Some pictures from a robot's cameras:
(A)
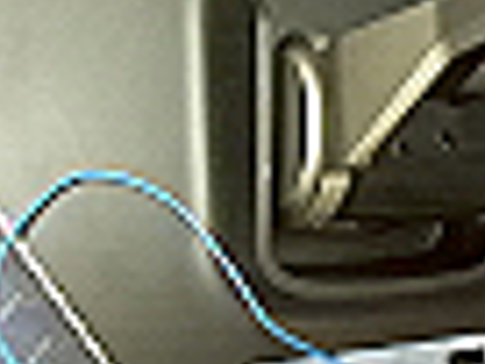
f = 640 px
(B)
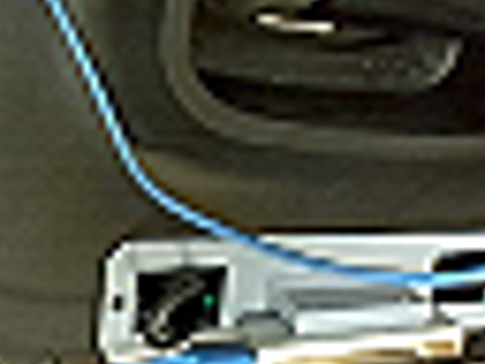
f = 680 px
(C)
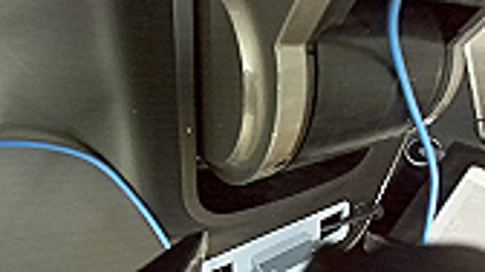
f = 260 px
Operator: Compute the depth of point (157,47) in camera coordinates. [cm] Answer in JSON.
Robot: {"estimate_cm": 15.2}
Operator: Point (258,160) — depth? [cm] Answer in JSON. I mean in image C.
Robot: {"estimate_cm": 13.3}
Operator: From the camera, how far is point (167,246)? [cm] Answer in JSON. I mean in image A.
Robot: {"estimate_cm": 43.4}
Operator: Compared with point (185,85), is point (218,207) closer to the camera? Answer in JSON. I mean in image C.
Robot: {"estimate": false}
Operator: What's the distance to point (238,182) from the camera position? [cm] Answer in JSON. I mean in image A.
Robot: {"estimate_cm": 44.0}
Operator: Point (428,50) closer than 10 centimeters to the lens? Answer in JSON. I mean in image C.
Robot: {"estimate": false}
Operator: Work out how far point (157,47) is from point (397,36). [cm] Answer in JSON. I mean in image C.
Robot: {"estimate_cm": 13.3}
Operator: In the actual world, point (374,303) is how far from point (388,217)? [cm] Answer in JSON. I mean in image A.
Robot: {"estimate_cm": 7.8}
